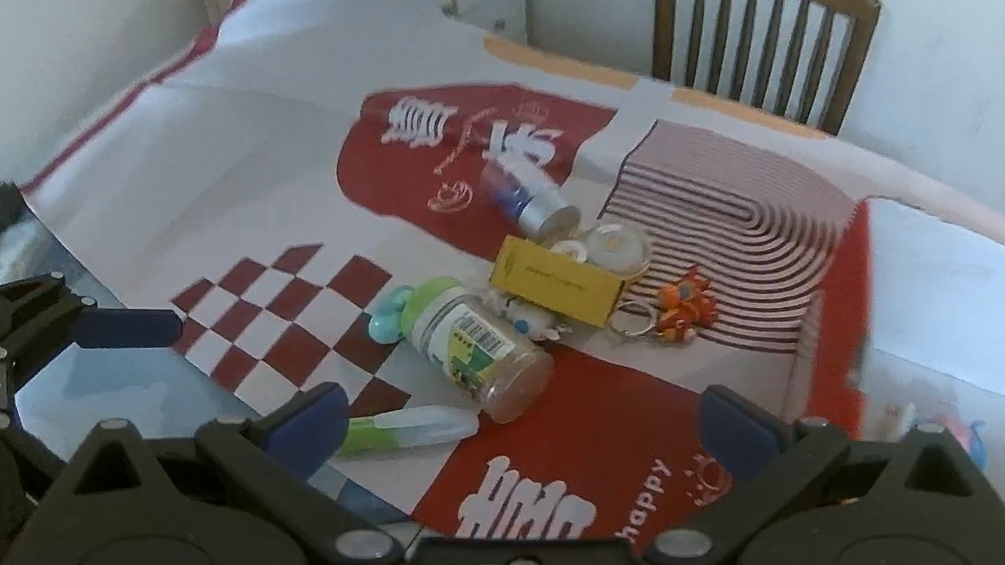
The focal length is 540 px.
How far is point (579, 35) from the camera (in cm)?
118.9
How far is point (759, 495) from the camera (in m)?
0.065
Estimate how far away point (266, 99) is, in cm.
53.2
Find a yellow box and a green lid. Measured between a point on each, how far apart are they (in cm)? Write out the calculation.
Yellow box: at (559, 283), depth ≈ 29.9 cm
Green lid: at (426, 293), depth ≈ 29.1 cm
Difference across the image ≈ 7.3 cm
Depth difference = 29.9 − 29.1 = 0.8 cm
Straight-line distance = √(difference across the image² + depth difference²) = √(7.3² + 0.8²) = 7.3 cm
